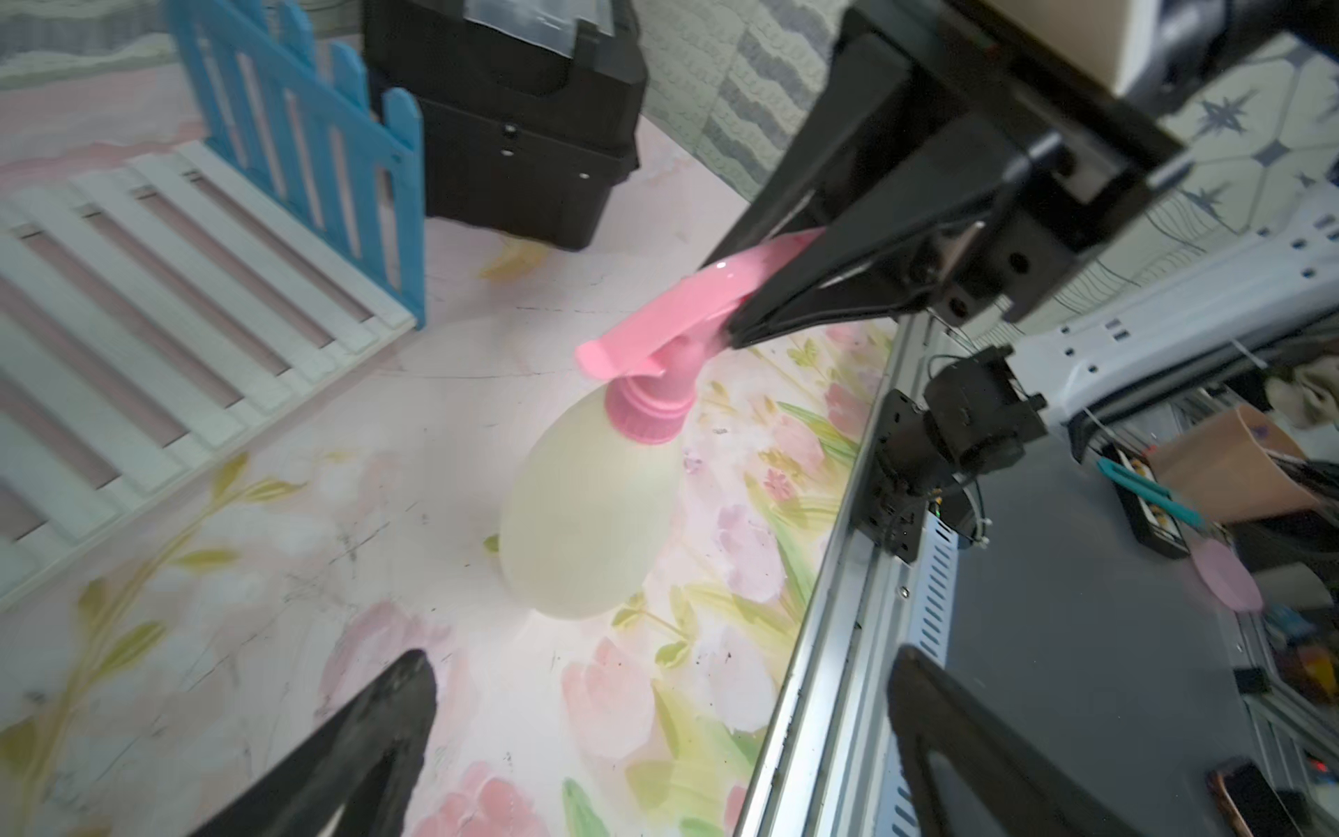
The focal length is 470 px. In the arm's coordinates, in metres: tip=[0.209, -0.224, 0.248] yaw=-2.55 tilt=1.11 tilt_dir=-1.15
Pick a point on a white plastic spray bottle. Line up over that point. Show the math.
White plastic spray bottle: at (588, 510)
Going straight down, the gripper lands at: (531, 731)
Offset right in the picture ≈ -0.005 m, after correcting for the viewing angle (in raw pixels, the point is right of the landing spot)
Offset up in the picture ≈ 0.060 m
Picture right, in the arm's axes = (cos(yaw), sin(yaw)) = (cos(-2.55), sin(-2.55)) = (-0.830, -0.558)
Picture up, in the arm's axes = (-sin(yaw), cos(yaw)) = (0.558, -0.830)
Move = offset right × picture right + offset up × picture up = -0.005 × (-0.830, -0.558) + 0.060 × (0.558, -0.830) = (0.038, -0.047) m
Target = tip + move = (0.209, -0.224) + (0.038, -0.047) = (0.247, -0.271) m
Distance to move = √(0.038² + (-0.047)²) = 0.060 m
Lined up to begin with (within 0.02 m)? 0.060 ≥ 0.02, so no
